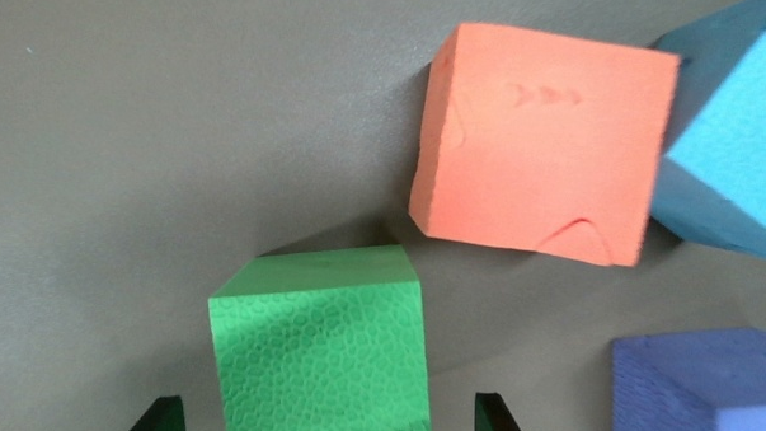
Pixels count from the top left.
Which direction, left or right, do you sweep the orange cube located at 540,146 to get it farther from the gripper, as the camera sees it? right
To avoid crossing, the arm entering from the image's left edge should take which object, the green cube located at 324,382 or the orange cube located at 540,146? the green cube
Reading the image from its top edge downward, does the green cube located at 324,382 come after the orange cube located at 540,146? yes
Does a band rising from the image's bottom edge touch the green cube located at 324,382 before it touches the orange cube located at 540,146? yes
